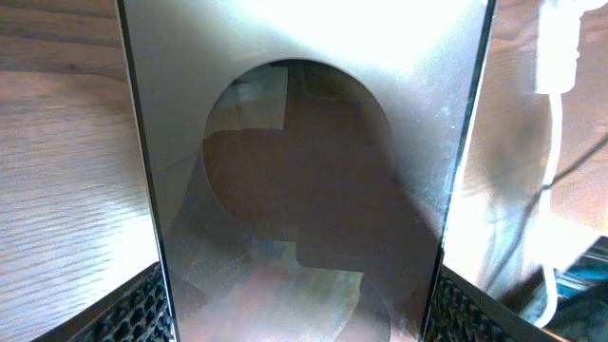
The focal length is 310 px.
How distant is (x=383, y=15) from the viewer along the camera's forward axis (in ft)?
0.205

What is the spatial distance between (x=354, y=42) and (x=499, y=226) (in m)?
0.480

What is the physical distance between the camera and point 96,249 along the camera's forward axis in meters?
0.173

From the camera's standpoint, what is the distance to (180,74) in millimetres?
70

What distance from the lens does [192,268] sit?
3.48 inches

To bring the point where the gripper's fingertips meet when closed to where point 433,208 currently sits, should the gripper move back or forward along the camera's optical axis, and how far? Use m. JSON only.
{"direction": "back", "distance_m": 0.018}

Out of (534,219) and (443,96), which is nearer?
(443,96)

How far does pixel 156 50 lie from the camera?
0.068 m

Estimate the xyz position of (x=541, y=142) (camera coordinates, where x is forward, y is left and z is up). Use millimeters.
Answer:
(480, -369, 45)

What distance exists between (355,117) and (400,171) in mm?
17

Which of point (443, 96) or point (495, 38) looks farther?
point (495, 38)

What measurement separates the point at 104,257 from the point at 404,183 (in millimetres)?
179

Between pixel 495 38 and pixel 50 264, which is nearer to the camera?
pixel 50 264

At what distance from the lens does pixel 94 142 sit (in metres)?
0.166

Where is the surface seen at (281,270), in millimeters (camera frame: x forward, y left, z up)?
(88, 7, -28)

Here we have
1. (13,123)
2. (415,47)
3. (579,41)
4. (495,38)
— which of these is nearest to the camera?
(415,47)

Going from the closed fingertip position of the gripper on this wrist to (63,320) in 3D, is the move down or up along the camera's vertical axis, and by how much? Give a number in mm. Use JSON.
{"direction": "down", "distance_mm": 49}

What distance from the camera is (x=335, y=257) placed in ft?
0.279

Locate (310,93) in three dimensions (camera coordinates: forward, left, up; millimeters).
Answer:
(70, -1, 18)

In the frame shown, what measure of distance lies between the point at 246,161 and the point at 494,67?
40.7cm

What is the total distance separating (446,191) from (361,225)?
23 mm

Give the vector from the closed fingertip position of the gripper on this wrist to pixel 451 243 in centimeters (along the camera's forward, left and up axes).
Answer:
(28.5, -18.1, -5.6)

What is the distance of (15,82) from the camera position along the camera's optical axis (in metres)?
0.145

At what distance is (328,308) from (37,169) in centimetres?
16.1

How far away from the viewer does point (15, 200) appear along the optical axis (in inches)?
5.96

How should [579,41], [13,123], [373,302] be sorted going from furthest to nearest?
[579,41], [13,123], [373,302]

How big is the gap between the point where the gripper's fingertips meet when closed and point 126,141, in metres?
0.138
